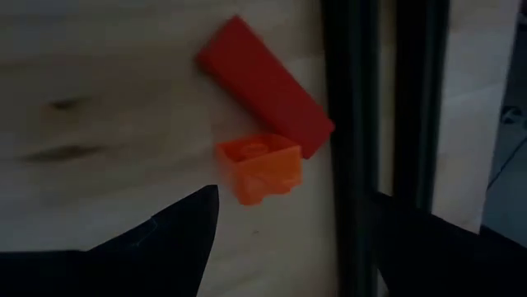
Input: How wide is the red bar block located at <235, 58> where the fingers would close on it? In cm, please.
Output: About 2.5cm
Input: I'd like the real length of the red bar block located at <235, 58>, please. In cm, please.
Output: About 7.4cm
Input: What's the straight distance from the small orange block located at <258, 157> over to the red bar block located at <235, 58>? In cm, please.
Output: About 4.4cm
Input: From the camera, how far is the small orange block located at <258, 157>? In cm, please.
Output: About 11.3cm
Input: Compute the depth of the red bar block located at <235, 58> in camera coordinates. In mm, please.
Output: About 114mm
